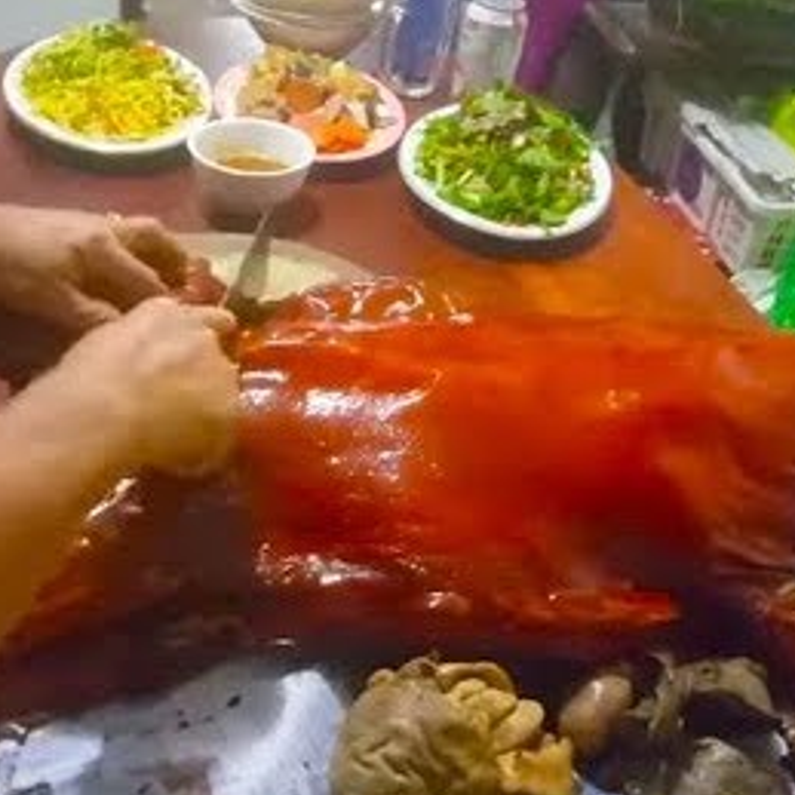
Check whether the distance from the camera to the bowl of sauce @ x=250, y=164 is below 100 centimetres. No.
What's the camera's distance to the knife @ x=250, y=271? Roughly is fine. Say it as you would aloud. One hundred eighty-two centimetres.
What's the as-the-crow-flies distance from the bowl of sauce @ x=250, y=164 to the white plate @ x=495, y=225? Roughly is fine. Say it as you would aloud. Twenty-five centimetres.
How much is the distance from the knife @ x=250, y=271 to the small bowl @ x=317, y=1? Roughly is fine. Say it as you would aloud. Fifty-two centimetres.
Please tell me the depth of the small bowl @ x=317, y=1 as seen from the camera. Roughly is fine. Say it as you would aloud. Two hundred twenty-three centimetres.
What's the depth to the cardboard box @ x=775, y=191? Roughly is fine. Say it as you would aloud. Two hundred twenty-five centimetres.
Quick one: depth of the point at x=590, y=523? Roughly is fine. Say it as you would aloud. One hundred sixty-three centimetres.
